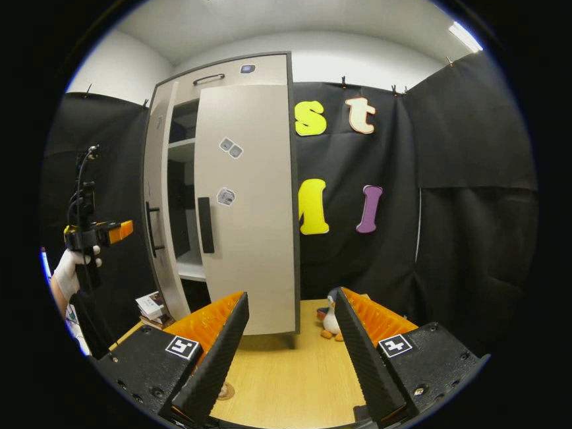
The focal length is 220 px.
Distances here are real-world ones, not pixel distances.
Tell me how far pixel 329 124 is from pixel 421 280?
124.1 cm

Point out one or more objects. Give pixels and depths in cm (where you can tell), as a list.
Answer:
- table [286, 387]
- penguin toy [331, 316]
- coaster [224, 390]
- tall beige cabinet [223, 78]: 47.8 cm

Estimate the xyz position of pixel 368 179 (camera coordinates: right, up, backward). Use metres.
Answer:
(0.457, 0.219, -1.079)

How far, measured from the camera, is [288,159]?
48.7 centimetres

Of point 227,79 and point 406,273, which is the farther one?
point 406,273

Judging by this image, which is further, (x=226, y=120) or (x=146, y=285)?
(x=146, y=285)

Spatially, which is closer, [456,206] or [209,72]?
[209,72]

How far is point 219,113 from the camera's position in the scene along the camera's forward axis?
448 millimetres

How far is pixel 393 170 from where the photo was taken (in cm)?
110.9

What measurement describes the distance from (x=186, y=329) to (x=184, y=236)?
2.758 ft

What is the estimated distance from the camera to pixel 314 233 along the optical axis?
1.075 m

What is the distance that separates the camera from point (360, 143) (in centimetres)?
102.8

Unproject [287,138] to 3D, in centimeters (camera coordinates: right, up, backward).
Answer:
(0.4, 21.1, -47.9)

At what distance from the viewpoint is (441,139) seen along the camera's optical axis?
2.871ft

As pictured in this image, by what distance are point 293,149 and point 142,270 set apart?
1.194 metres

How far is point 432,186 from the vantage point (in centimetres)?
101.1

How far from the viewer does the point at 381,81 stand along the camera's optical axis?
1.041 meters

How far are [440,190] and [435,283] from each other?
0.643 meters
